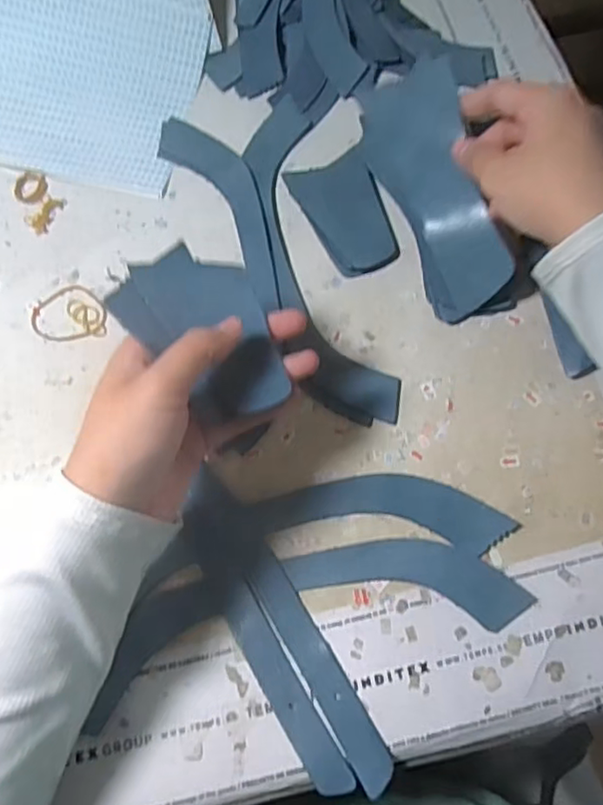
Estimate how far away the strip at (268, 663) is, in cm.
32.3
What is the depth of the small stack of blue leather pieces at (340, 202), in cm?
41.1
